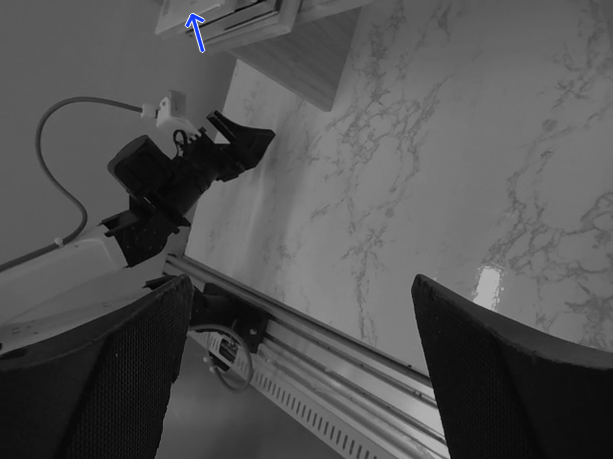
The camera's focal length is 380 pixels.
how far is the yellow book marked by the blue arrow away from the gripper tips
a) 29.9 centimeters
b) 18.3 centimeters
a

